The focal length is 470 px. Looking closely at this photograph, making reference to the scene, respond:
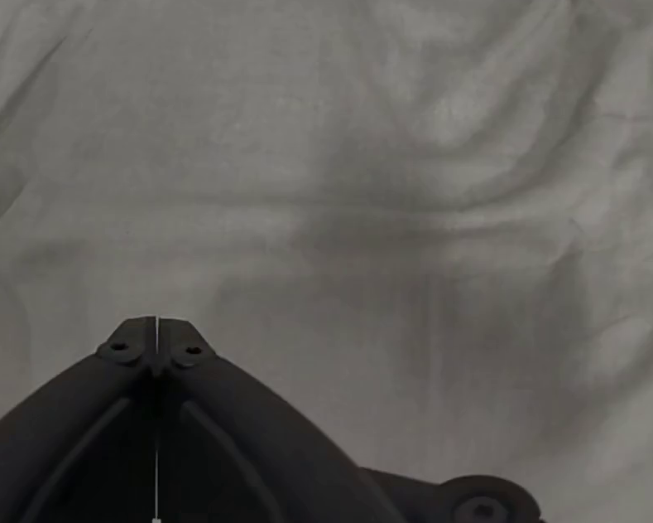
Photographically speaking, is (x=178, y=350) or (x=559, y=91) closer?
(x=178, y=350)

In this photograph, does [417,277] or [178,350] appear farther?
[417,277]

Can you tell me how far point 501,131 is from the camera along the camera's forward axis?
8.21 inches

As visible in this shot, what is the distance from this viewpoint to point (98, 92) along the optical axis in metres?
0.210

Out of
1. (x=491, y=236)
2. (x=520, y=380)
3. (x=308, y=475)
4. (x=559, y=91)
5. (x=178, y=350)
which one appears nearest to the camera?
(x=308, y=475)

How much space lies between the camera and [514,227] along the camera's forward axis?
0.192 m

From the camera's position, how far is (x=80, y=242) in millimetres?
179

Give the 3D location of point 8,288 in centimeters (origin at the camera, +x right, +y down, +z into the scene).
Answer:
(-12.9, 1.9, 16.8)

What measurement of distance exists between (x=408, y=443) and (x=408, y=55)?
17.5 cm

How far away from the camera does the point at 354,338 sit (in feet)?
0.572

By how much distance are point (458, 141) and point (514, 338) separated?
87mm

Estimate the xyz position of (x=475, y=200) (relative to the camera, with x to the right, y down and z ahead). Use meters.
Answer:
(0.063, -0.022, 0.196)

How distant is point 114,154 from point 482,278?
168 mm

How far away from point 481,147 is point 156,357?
6.61 inches

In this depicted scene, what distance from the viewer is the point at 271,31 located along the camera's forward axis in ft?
0.759

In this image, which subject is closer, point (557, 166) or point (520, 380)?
point (520, 380)

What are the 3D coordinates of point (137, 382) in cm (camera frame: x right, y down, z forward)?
(-3.2, 2.3, 8.1)

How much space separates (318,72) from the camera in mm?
220

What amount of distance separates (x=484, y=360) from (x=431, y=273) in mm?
39

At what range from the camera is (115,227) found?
0.600 feet

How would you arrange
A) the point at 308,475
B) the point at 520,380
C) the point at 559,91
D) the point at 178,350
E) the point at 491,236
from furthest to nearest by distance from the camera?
the point at 559,91 → the point at 491,236 → the point at 520,380 → the point at 178,350 → the point at 308,475

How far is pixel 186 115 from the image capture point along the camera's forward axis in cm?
20.7

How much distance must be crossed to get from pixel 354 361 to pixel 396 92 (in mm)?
123
